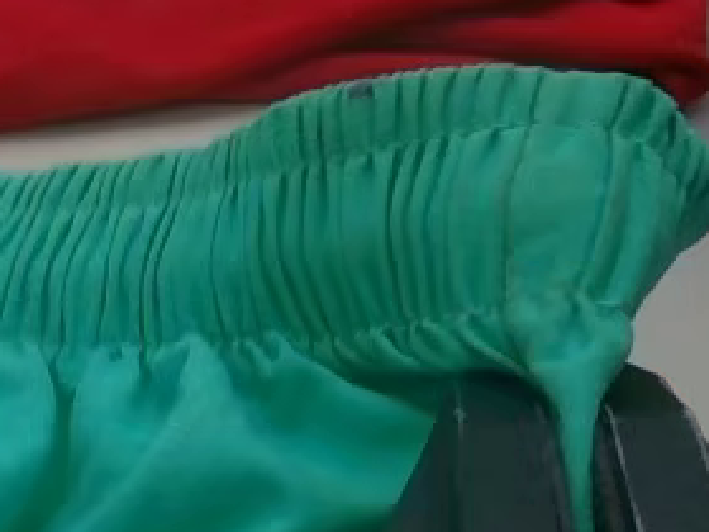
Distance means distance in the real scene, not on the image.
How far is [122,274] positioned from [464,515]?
7.2 cm

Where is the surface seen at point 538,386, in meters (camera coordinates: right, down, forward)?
(0.015, 0.010, 0.080)

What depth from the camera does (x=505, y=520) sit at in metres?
0.066

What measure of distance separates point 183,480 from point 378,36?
0.153 metres

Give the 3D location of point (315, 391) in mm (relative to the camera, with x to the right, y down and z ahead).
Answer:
(-4, 13, 103)

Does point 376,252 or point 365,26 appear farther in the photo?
point 365,26

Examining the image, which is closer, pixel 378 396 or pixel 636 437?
pixel 636 437

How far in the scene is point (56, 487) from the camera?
0.107 meters

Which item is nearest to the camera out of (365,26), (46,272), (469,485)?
(469,485)

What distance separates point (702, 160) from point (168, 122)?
0.474 feet

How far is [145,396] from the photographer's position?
114 millimetres

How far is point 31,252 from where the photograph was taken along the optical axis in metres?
0.133

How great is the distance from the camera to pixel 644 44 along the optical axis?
226 mm

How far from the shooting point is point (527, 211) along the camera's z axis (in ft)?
0.315

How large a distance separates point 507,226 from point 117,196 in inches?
2.42

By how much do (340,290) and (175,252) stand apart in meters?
0.026

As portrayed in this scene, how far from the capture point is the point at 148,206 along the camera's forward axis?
5.18 inches

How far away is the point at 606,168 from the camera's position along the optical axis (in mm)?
97

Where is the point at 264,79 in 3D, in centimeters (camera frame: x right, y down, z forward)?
(-2.0, -4.2, 22.9)

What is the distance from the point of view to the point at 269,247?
115 millimetres

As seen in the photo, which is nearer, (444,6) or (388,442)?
(388,442)

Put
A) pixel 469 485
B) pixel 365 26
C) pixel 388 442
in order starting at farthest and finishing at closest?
pixel 365 26 > pixel 388 442 > pixel 469 485
